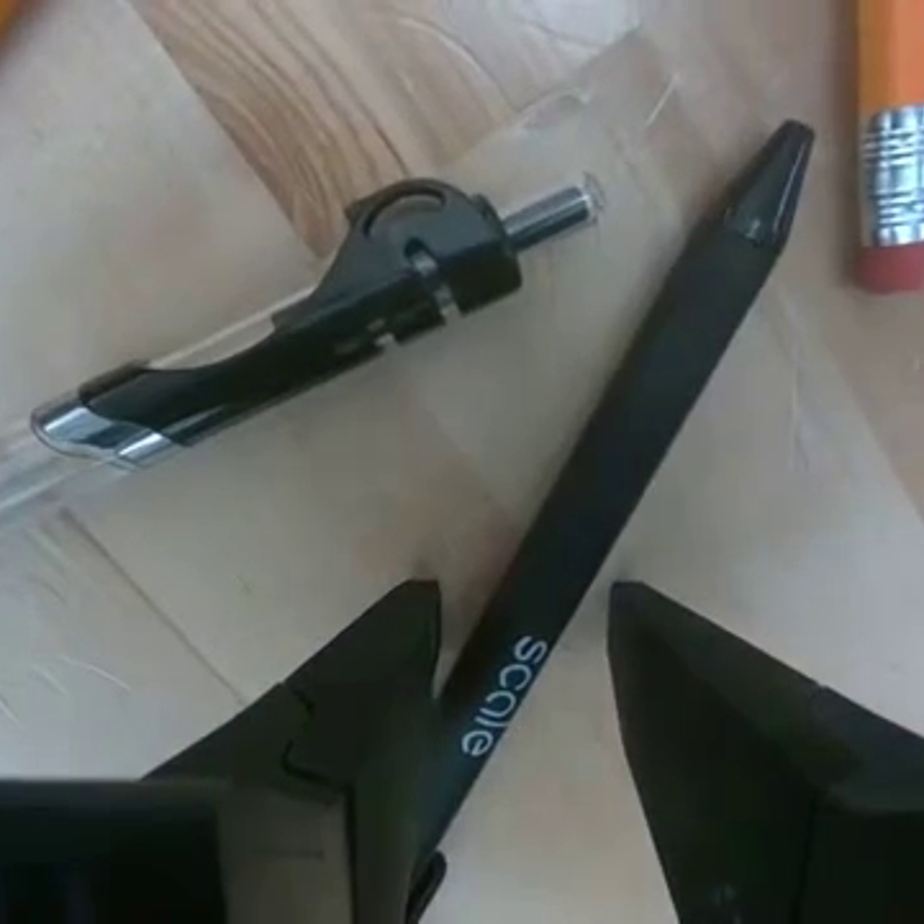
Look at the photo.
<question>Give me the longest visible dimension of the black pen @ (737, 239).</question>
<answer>88 mm.</answer>
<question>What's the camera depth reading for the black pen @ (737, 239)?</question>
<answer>89 mm.</answer>
